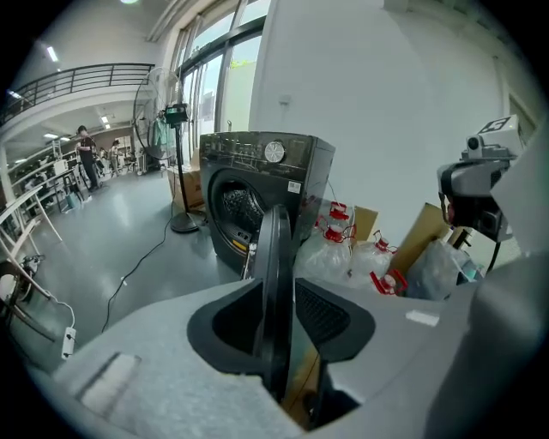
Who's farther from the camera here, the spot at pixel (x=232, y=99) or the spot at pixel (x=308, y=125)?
the spot at pixel (x=232, y=99)
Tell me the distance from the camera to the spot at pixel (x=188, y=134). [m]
around 2.150 m
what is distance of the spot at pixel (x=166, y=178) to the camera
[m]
around 2.306 m
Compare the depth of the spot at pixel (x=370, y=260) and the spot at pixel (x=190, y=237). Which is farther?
the spot at pixel (x=190, y=237)
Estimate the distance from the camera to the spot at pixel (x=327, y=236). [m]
around 0.534 m
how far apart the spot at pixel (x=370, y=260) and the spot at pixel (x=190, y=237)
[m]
around 1.403 m
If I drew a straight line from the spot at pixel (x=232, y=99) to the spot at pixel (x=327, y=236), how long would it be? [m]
around 2.152 m
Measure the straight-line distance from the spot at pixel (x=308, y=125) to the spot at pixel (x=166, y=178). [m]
around 3.004 m
